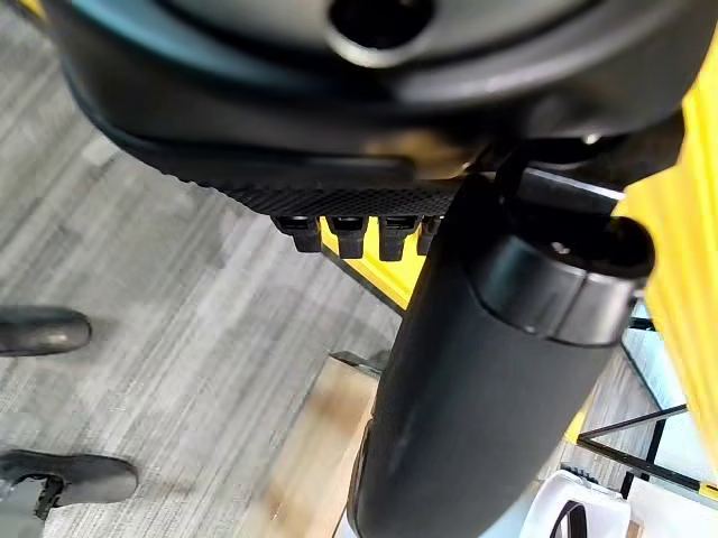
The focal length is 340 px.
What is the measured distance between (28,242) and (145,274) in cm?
14.7

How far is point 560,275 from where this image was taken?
6.3 centimetres

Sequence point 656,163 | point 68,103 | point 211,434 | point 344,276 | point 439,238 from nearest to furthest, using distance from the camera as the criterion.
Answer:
1. point 656,163
2. point 439,238
3. point 68,103
4. point 211,434
5. point 344,276

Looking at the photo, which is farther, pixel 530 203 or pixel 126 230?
pixel 126 230

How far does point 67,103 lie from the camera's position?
1.612 ft

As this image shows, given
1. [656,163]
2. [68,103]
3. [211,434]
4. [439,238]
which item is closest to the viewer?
[656,163]

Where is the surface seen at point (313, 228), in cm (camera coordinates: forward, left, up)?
(14.7, 2.7, 2.4)

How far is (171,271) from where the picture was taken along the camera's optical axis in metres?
0.57

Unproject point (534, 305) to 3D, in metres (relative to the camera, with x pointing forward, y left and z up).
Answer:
(0.068, -0.032, -0.005)

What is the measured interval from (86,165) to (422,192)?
0.62 metres

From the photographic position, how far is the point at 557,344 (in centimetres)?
7.1

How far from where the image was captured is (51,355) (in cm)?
49.1

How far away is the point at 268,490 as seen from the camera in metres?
0.63

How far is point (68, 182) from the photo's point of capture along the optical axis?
0.50m

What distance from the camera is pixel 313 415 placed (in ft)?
2.13

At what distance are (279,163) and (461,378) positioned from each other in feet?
0.21

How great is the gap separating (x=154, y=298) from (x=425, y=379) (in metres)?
0.60

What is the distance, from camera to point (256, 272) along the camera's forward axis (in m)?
0.64

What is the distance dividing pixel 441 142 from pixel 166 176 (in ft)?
2.06

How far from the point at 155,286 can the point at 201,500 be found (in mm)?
396

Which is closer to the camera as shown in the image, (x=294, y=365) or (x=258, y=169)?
(x=258, y=169)

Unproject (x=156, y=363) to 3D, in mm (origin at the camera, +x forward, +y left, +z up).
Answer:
(563, 361, -134)

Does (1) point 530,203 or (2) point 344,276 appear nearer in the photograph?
(1) point 530,203
